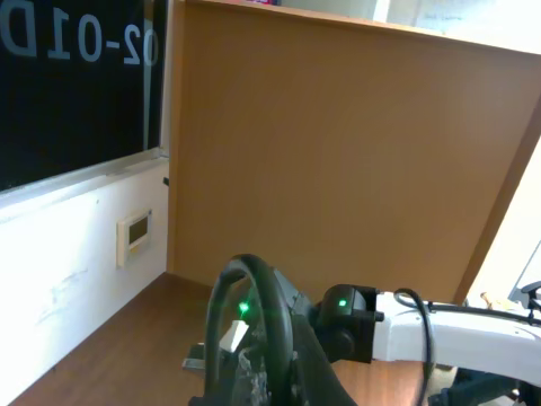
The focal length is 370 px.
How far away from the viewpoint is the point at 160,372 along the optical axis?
32.11 inches

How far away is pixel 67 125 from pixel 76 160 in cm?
7.9

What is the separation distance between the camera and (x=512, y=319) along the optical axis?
364 millimetres

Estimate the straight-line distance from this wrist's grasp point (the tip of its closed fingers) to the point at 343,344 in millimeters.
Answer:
314

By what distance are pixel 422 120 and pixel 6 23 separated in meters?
0.789

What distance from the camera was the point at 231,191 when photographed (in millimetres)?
1022

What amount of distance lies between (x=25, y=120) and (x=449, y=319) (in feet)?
2.397

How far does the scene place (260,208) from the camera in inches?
39.82

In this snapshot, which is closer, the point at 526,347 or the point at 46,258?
the point at 526,347

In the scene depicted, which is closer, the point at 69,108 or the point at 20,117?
the point at 20,117

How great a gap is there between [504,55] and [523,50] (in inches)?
1.32

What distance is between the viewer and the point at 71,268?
775 mm

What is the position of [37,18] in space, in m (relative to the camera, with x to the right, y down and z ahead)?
(-0.395, -0.313, 0.635)

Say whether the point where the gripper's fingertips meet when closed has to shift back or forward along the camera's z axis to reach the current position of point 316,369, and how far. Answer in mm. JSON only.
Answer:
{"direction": "back", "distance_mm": 30}

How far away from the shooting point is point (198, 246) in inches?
44.15

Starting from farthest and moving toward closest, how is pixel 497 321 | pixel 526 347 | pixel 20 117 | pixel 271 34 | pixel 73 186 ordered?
1. pixel 271 34
2. pixel 73 186
3. pixel 20 117
4. pixel 497 321
5. pixel 526 347

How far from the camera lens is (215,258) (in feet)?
3.664

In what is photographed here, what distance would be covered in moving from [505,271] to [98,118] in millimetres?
2560

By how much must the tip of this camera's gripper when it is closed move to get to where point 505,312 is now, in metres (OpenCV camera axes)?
(0.247, 0.083, 0.280)

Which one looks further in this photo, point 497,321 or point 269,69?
point 269,69

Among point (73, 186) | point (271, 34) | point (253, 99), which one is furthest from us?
point (253, 99)

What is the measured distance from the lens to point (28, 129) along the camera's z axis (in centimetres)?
67.0

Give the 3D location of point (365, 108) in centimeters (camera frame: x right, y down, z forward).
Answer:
(22.0, -21.7, 83.2)

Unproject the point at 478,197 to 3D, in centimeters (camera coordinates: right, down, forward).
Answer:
(48.6, -1.2, 83.0)

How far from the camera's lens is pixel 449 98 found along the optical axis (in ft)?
2.523

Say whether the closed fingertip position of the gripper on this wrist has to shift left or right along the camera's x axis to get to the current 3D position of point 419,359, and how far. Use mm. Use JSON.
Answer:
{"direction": "right", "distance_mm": 154}

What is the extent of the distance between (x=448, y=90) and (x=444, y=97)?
1.5 cm
